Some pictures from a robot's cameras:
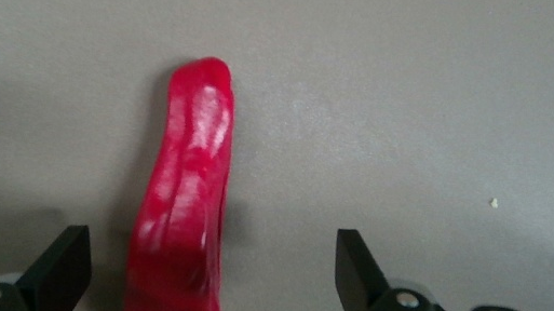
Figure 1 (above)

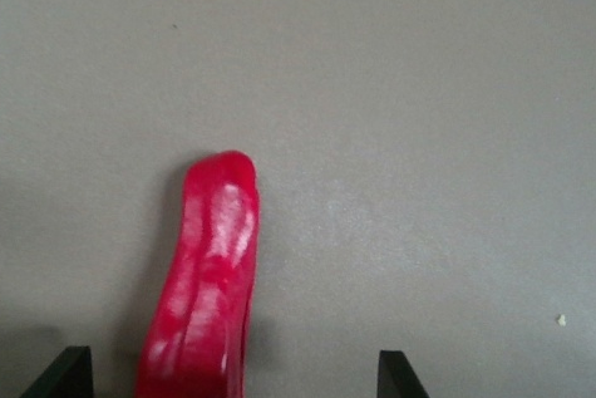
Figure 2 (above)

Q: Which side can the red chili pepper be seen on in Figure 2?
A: Left
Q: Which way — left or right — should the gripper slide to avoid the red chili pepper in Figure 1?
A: Right
